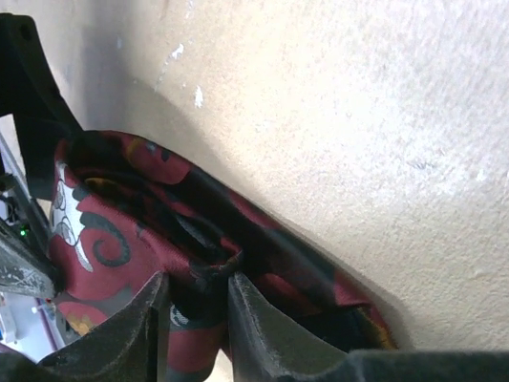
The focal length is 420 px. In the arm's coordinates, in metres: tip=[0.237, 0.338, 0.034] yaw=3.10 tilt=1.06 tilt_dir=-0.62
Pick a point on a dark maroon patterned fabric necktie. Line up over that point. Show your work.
Dark maroon patterned fabric necktie: at (116, 220)
Going straight down, the gripper lands at: (248, 262)
Error right in the image ≈ -0.021 m
Error up in the image ≈ 0.021 m
Image right, in the arm's axes = (cos(yaw), sin(yaw)) = (cos(3.10), sin(3.10)) = (-0.999, 0.042)
Image up, in the arm's axes = (-sin(yaw), cos(yaw)) = (-0.042, -0.999)
Move = error right × image right + error up × image up = -0.021 × (-0.999, 0.042) + 0.021 × (-0.042, -0.999) = (0.020, -0.022) m
Goal = tip + move = (0.237, 0.338) + (0.020, -0.022) = (0.257, 0.316) m
Distance to move = √(0.020² + (-0.022)²) = 0.030 m
Lined up before the move (within 0.02 m)? 0.030 ≥ 0.02, so no
